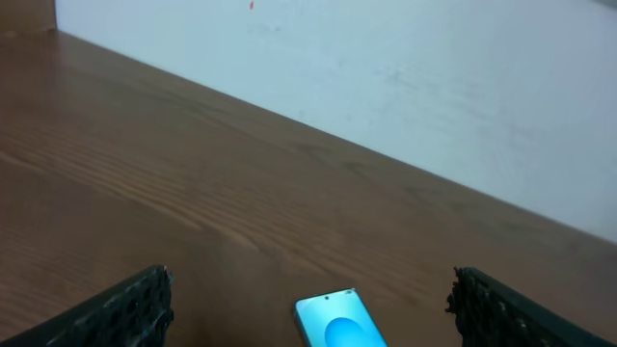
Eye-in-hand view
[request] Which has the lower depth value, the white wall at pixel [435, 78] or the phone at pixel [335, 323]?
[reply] phone
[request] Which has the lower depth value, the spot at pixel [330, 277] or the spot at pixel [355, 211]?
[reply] spot at pixel [330, 277]
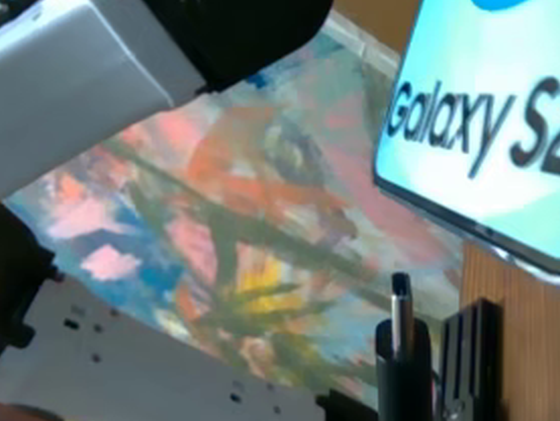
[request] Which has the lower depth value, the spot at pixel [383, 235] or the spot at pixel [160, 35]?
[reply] spot at pixel [160, 35]
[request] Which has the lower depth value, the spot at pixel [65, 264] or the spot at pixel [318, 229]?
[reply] spot at pixel [318, 229]
